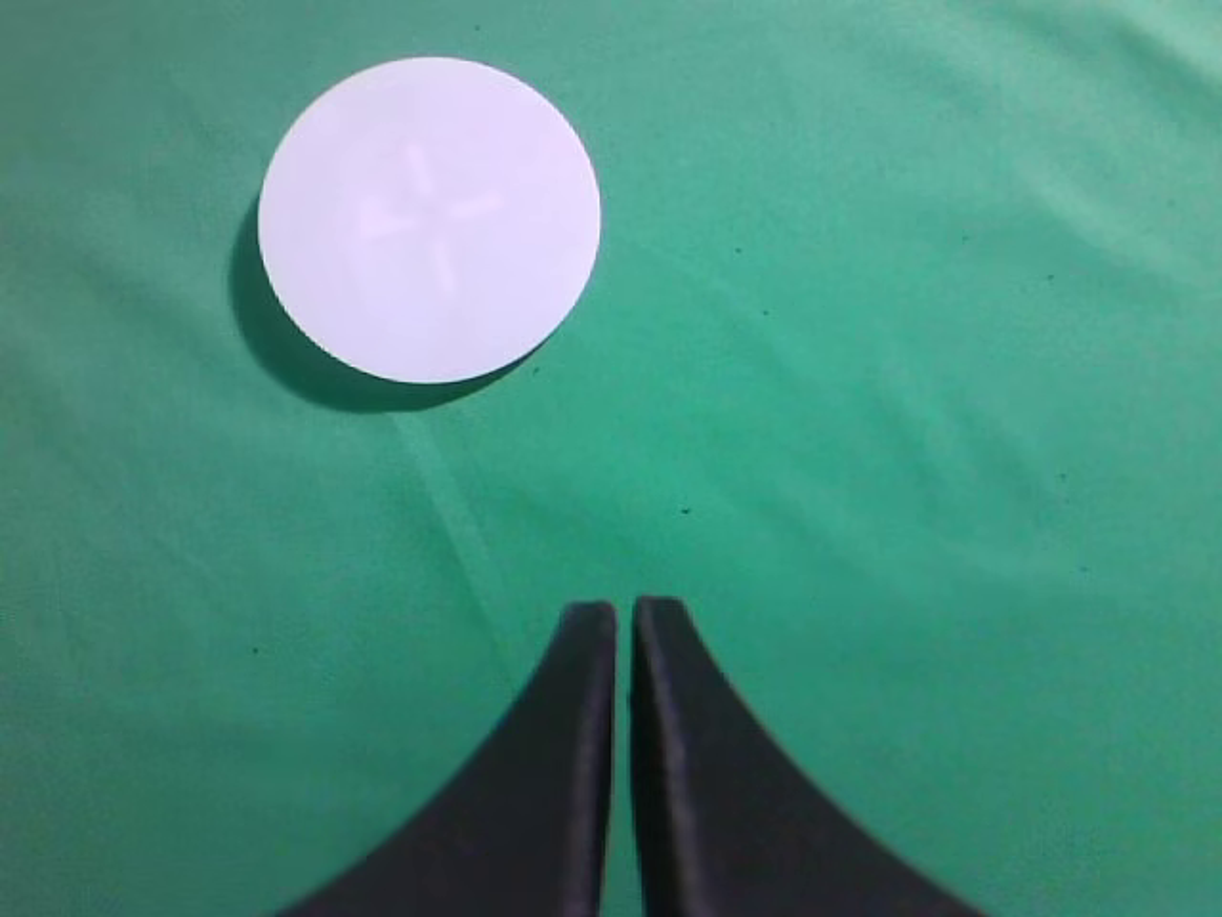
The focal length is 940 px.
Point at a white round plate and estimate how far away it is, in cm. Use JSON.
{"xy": [430, 211], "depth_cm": 33.0}
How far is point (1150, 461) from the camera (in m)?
0.290
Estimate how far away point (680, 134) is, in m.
0.329
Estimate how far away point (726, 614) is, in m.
0.301
